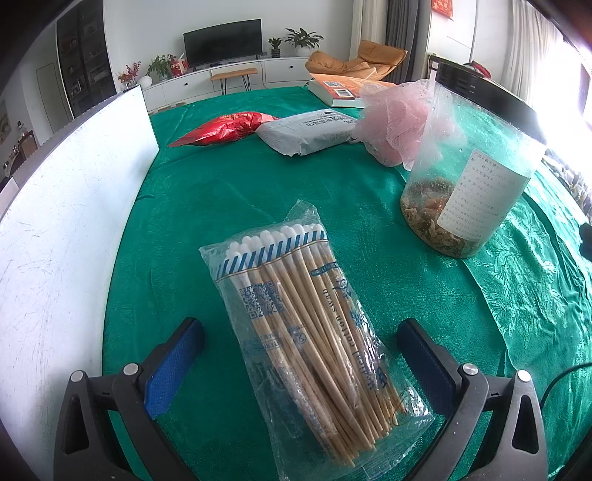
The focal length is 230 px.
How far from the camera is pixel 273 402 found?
0.08 meters

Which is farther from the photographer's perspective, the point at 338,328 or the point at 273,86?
the point at 273,86

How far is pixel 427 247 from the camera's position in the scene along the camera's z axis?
0.463 ft

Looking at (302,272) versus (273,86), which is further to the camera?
(273,86)

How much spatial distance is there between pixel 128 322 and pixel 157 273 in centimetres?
3.8

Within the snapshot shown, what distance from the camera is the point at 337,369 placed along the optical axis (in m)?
0.08

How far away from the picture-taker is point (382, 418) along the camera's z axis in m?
0.07

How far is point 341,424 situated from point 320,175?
0.18 meters

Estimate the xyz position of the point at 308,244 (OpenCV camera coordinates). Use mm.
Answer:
(4, -5, 104)

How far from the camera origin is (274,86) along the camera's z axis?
2038 millimetres

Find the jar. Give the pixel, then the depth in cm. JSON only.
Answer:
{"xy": [466, 185], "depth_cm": 9.7}

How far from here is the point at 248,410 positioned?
0.09m

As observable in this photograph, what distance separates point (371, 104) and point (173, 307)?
0.21 metres

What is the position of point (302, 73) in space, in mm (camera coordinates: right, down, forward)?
(27, -2036, 1979)

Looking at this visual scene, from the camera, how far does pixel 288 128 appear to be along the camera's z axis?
8.25 inches

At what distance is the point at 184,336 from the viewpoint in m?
0.09

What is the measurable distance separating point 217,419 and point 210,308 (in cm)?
6.0

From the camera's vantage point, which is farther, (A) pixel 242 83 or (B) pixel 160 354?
(A) pixel 242 83
